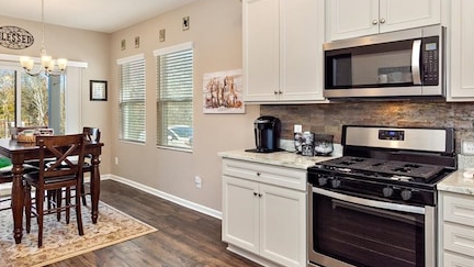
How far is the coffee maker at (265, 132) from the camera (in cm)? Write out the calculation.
Edges: (267, 115), (267, 152)
True span ≈ 34.2 cm
Span in pixels = 152 − 115 = 37 px
Focal length ≈ 350 px
Distance from the camera = focal length × true span ÷ span in pixels = 350 × 34.2 ÷ 37 = 323.5 cm
